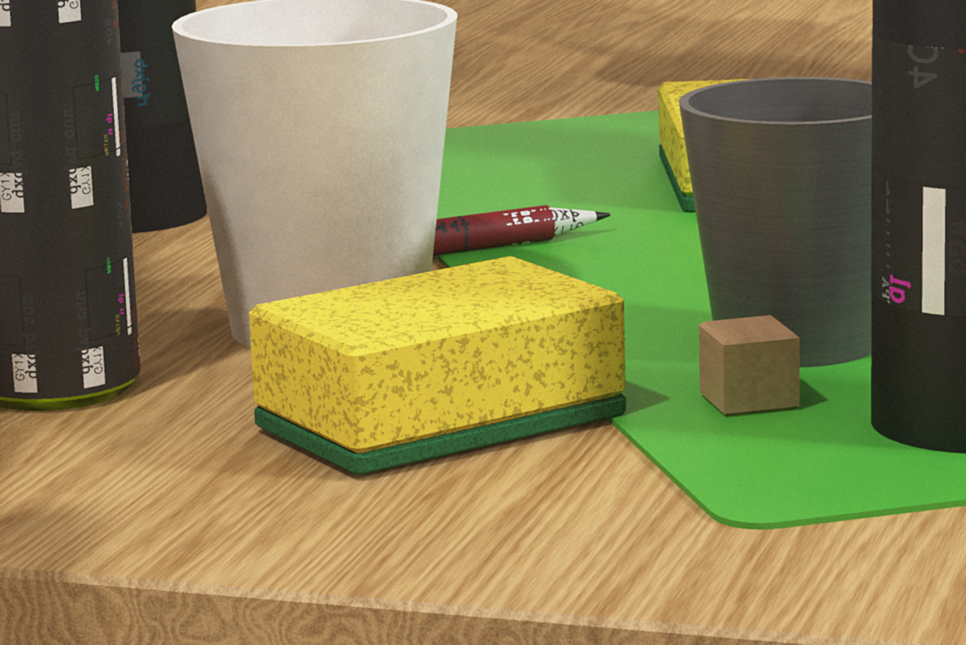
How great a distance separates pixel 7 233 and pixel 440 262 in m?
0.22

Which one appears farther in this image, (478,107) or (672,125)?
(478,107)

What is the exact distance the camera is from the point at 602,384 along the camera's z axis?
901 millimetres

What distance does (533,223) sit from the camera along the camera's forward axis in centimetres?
110.5

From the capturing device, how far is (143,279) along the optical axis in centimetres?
108.7

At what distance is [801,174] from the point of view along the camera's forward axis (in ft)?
3.04

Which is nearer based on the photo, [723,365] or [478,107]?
[723,365]

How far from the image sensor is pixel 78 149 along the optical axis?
916 mm

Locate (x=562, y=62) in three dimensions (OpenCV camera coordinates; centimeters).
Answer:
(3.8, -12.3, 145.6)

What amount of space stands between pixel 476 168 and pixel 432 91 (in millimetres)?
259

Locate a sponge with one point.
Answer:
[437, 362]

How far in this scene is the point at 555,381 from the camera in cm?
89.1

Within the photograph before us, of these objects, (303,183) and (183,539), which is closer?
(183,539)

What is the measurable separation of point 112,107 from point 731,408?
0.677ft

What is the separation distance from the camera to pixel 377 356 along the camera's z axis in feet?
2.81

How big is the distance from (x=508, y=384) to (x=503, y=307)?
23mm

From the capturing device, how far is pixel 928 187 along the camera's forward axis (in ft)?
2.78

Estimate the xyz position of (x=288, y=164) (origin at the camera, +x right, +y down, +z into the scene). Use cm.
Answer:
(-6.1, -4.9, 96.2)
